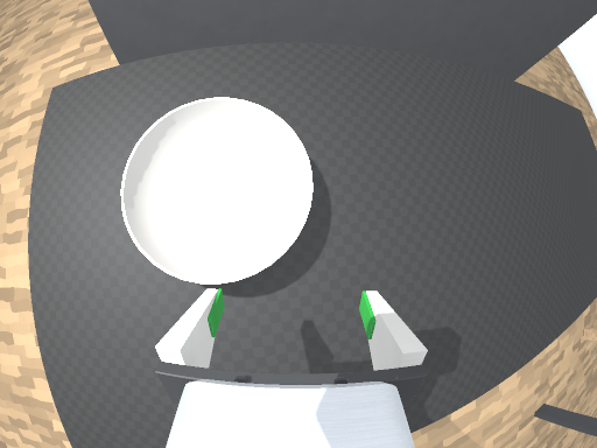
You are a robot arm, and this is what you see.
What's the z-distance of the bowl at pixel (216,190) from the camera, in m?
Around 0.289 m.
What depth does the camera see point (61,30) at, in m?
Looks like 0.939 m.
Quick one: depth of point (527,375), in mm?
Point (527,375) sits about 1005 mm away.
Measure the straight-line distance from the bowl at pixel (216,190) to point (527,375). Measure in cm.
My estimate is 181.5 cm.
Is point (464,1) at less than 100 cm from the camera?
Yes
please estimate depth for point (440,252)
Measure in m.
Point (440,252) sits about 0.325 m away.
